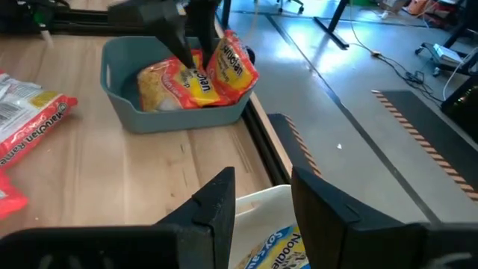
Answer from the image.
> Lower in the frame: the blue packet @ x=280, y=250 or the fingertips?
The blue packet @ x=280, y=250
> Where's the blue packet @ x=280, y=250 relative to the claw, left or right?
Right
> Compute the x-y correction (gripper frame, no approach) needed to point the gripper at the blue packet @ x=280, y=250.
0.021 m to the right and 0.111 m down
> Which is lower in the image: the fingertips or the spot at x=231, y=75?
The fingertips
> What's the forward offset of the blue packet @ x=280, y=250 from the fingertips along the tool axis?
Approximately 0.064 m
